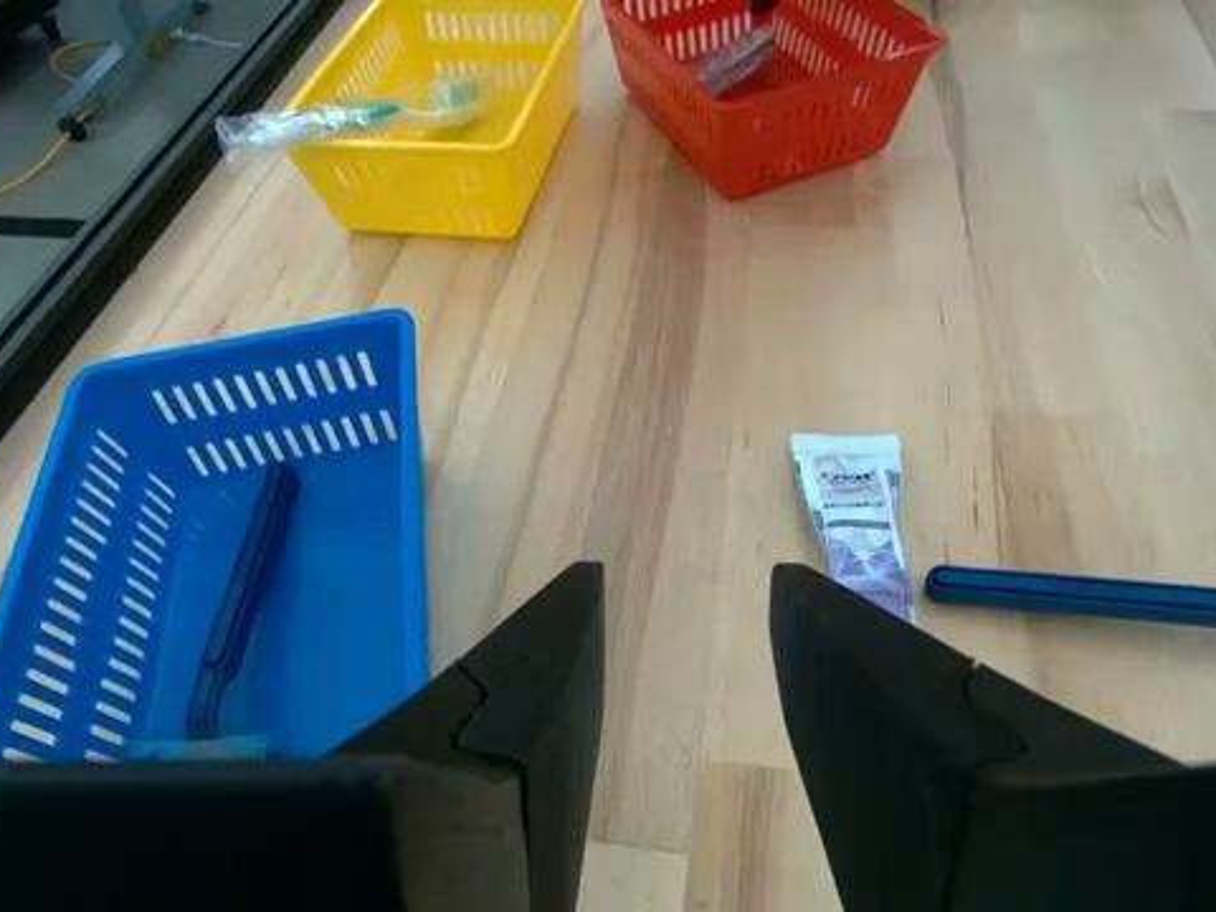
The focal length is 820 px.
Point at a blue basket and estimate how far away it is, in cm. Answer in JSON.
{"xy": [183, 543], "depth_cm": 28.5}
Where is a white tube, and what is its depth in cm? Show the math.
Pixel: (852, 510)
Endpoints: (810, 530), (899, 523)
Size in the image = sqrt((899 - 810)^2 + (530 - 523)^2) = 89 px
Real size: about 2.7 cm
Distance from the camera = focal length * real size / size in the image = 820 * 2.7 / 89 = 24.9 cm
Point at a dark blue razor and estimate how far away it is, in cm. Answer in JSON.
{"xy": [1143, 601], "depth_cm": 23.5}
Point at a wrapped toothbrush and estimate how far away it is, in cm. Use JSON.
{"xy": [345, 115], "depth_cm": 35.6}
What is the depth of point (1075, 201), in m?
0.366
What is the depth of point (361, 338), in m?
0.269
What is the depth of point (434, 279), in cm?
36.9
